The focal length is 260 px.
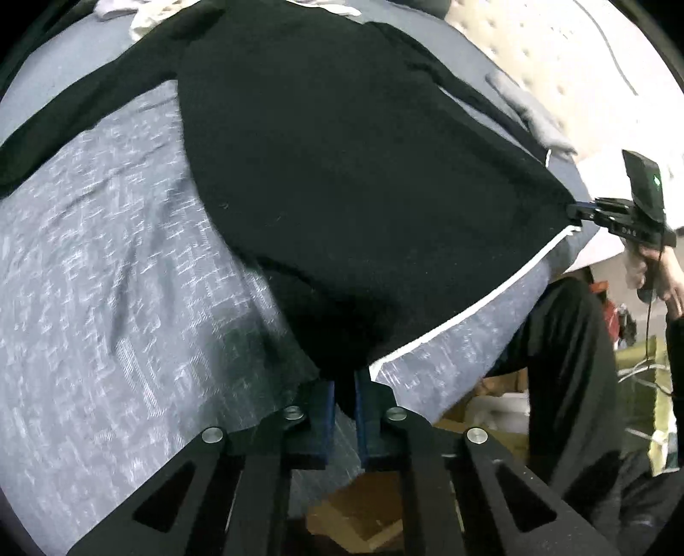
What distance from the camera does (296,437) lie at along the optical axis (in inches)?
2.75

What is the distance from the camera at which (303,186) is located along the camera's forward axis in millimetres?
161

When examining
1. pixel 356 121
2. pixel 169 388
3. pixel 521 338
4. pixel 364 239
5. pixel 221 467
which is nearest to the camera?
pixel 221 467

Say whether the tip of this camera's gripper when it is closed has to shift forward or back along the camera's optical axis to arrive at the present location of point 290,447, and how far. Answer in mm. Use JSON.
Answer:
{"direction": "back", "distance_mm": 65}

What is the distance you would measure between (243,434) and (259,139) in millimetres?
180

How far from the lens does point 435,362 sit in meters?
0.176

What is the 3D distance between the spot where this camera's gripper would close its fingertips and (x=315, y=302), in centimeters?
3.6

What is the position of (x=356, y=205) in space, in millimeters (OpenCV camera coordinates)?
(9, -57, 168)

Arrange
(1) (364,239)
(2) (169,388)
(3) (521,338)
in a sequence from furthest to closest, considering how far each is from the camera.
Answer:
(3) (521,338) > (1) (364,239) > (2) (169,388)

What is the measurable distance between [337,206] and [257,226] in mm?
53

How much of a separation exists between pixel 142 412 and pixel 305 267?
0.124 meters

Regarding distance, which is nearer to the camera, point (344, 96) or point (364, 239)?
point (364, 239)

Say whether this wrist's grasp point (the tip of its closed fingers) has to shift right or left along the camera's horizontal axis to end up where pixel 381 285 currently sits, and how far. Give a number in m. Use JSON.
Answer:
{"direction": "right", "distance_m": 0.023}

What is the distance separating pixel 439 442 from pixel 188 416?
0.117m

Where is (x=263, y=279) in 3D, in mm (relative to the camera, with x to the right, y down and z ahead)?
(-45, -6, 144)

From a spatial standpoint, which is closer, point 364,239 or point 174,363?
point 174,363

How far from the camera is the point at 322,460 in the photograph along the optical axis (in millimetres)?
64

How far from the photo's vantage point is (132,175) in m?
0.127

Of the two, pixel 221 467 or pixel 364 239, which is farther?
pixel 364 239

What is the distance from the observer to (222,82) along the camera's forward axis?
16.2cm

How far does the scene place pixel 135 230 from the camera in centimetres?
12.1

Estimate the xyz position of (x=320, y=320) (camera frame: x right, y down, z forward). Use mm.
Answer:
(-13, 17, 145)

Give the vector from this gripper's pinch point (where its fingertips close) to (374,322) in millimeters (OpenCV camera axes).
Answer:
(18, -17, 17)

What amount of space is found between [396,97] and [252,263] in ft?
0.785

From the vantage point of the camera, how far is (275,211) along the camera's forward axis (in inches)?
5.95

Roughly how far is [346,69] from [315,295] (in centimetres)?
25.9

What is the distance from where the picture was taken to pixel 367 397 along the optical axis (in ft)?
0.293
